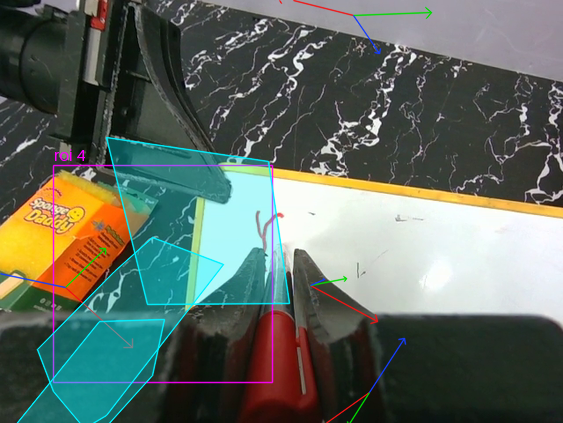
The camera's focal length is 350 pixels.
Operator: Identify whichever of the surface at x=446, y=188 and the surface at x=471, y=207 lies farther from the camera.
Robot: It would be the surface at x=446, y=188.
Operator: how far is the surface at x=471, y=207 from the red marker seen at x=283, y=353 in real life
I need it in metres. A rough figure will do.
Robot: approx 0.16m
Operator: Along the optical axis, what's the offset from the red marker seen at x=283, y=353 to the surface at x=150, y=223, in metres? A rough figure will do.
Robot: Close to 0.31m.
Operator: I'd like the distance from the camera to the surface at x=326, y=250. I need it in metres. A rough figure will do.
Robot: About 0.21m from the camera.
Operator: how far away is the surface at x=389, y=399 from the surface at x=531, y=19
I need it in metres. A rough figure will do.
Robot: I'd say 0.56m.
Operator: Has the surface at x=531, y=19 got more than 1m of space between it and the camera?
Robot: nope
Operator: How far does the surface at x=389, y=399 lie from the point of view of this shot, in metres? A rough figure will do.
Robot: 0.03m.
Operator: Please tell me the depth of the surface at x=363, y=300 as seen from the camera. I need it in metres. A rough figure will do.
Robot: Roughly 0.21m.
